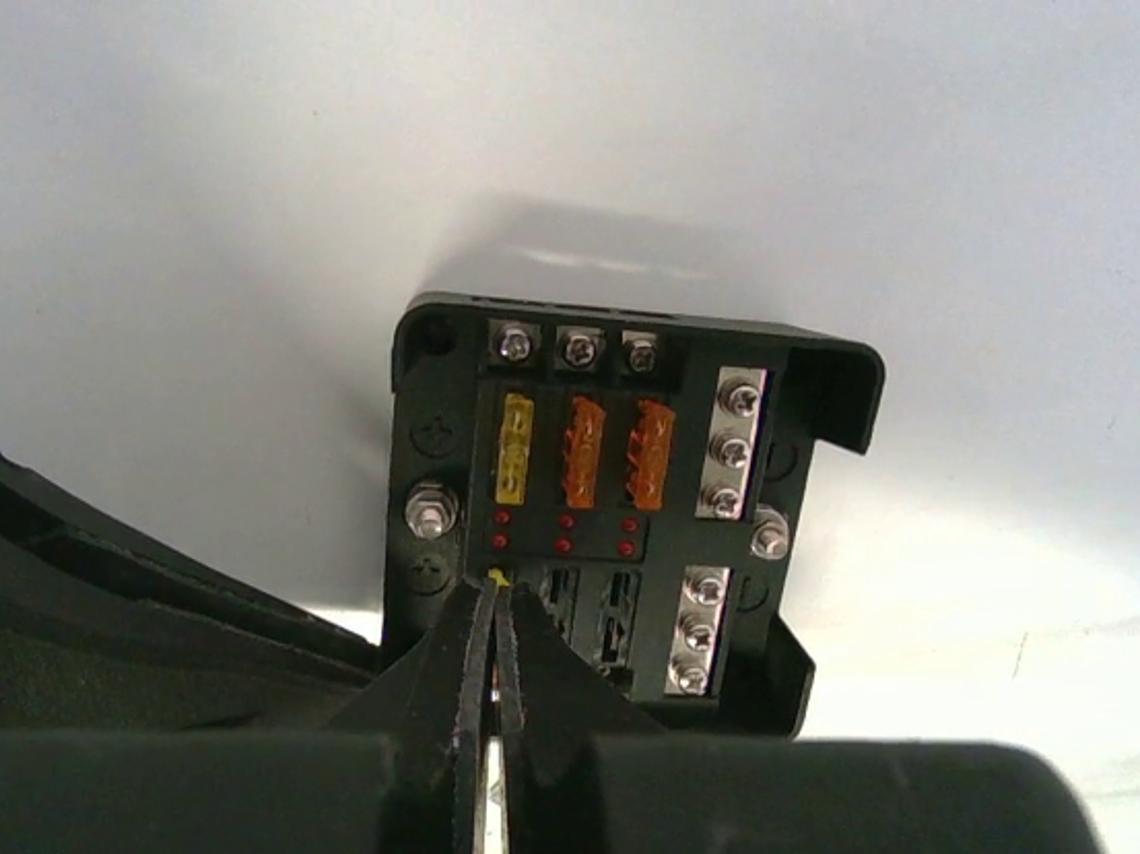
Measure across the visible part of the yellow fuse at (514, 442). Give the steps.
Physical size ≈ 2.0 cm
Opposite edges: (509, 505), (519, 394)
Apparent size = √((519 − 509)² + (505 − 394)²) = 111 px
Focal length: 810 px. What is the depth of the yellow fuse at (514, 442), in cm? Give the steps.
Depth = focal length × physical size ÷ apparent size = 810 × 2.0 ÷ 111 = 14.6 cm
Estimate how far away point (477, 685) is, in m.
0.093
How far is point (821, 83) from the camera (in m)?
0.158
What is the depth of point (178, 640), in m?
0.114
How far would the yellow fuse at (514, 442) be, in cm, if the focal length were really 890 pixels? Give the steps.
Depth = focal length × physical size ÷ apparent size = 890 × 2.0 ÷ 111 = 16.0 cm
